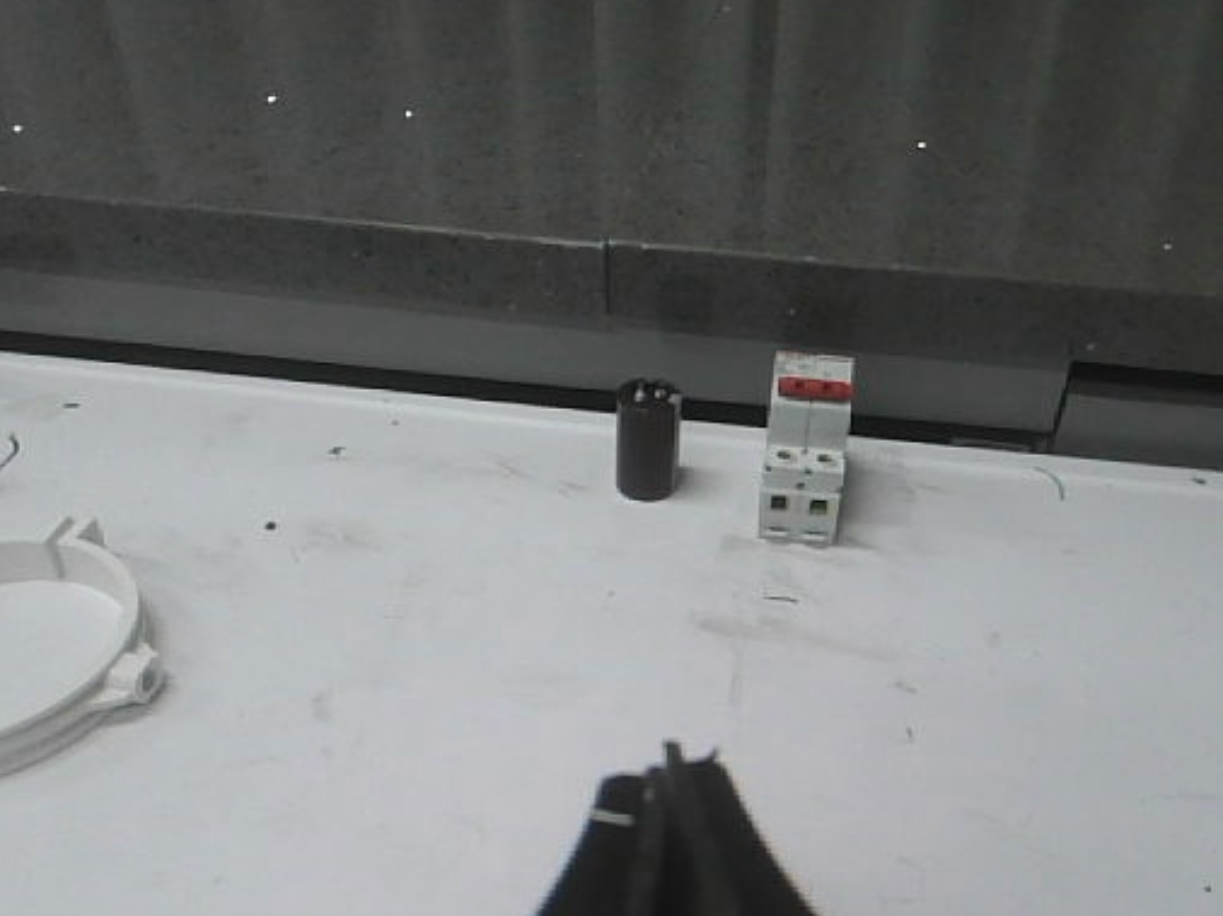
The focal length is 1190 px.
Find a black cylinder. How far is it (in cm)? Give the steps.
Pixel: (646, 404)
Endpoints: (648, 380), (648, 499)
Span in the image = 499 − 380 = 119 px
Physical span ≈ 5.6 cm
Distance = focal length × physical span / span in the image = 1190 × 5.6 / 119 = 56.0 cm
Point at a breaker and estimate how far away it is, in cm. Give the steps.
Pixel: (813, 383)
Endpoints: (796, 540), (816, 355)
Span in the image = √((816 − 796)² + (540 − 355)²) = 186 px
Physical span ≈ 8.3 cm
Distance = focal length × physical span / span in the image = 1190 × 8.3 / 186 = 53.1 cm
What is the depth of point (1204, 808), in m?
0.422
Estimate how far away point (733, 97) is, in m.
0.722
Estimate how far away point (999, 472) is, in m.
0.583
